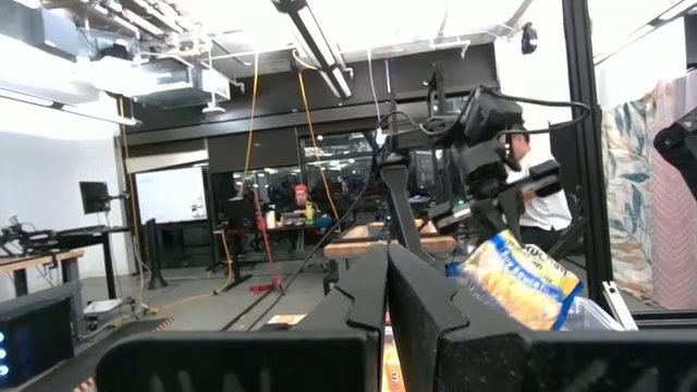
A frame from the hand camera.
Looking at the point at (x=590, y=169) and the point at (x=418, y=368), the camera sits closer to the point at (x=418, y=368).
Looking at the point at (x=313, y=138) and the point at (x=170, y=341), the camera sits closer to the point at (x=170, y=341).
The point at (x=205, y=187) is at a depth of 478 centimetres.
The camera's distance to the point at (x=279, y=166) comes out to 479 centimetres.
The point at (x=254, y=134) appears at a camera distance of 483 centimetres.
